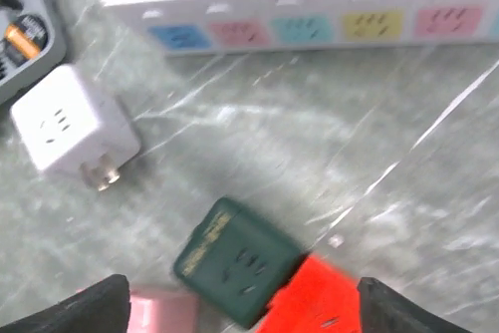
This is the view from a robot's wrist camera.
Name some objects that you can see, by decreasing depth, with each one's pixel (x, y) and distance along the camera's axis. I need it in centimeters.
pink block: [232, 33], 28.0 cm
white cube: [68, 126], 27.9 cm
pink block: [461, 20], 23.9 cm
dark green block: [236, 260], 23.7 cm

